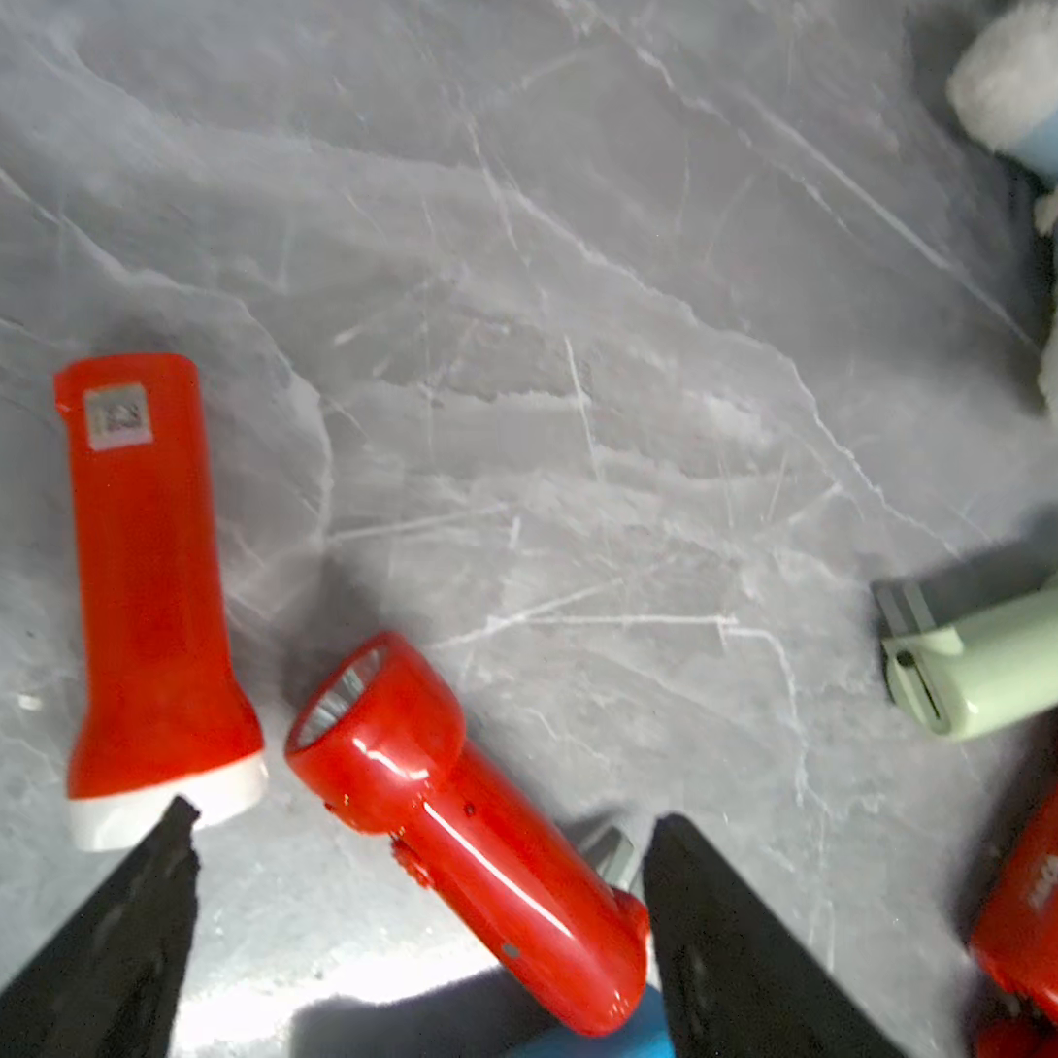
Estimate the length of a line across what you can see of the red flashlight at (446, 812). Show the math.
Actual size ≈ 12.4 cm
Opposite edges: (328, 680), (629, 1015)
Apparent size = √((629 - 328)² + (1015 - 680)²) = 450 px
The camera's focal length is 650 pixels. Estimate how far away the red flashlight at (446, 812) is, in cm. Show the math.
Depth = focal length · actual size / apparent size = 650 · 12.4 / 450 = 17.9 cm
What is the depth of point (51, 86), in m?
0.209
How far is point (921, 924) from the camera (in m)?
0.248
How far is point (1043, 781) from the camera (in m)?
0.273
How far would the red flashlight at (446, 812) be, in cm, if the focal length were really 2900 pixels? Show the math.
Depth = focal length · actual size / apparent size = 2900 · 12.4 / 450 = 79.9 cm
